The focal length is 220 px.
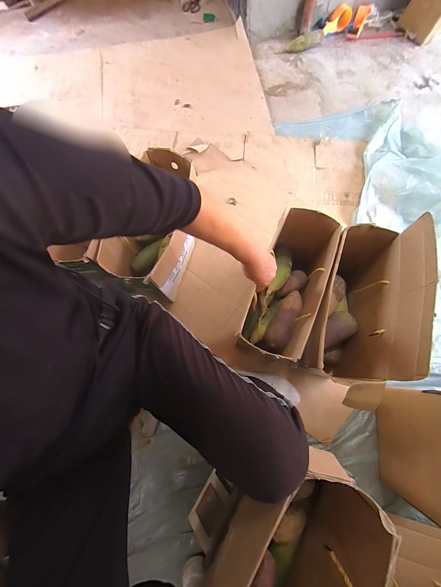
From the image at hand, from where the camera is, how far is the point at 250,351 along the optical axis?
69.3 centimetres

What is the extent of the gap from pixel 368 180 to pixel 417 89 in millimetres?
713

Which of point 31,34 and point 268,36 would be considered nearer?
point 268,36

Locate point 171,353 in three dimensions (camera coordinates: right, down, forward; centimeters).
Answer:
(-7.9, 10.0, 34.4)

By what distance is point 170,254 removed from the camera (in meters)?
0.567

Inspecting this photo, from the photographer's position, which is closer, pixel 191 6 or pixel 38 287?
pixel 38 287

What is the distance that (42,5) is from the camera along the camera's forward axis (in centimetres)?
157.7

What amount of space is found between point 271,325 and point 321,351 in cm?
15.9

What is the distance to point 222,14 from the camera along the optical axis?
1.480 metres

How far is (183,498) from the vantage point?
57.8 centimetres

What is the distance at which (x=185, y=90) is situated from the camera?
3.957ft

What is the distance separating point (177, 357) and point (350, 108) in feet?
4.629

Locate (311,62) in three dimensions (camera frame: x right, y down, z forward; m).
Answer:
(0.474, -1.189, 1.191)

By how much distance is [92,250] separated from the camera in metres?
0.537

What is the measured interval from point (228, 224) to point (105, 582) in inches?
22.10

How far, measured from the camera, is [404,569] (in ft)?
1.649

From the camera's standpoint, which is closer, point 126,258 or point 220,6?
point 126,258

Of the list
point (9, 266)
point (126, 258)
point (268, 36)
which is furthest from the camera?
point (268, 36)

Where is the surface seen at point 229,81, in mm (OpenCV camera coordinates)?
(49, -1084, 1189)

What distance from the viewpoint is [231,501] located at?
51.6cm

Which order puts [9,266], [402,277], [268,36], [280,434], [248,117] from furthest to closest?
1. [268,36]
2. [248,117]
3. [402,277]
4. [280,434]
5. [9,266]

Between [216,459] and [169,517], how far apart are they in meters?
0.502

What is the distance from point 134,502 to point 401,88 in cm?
207.8
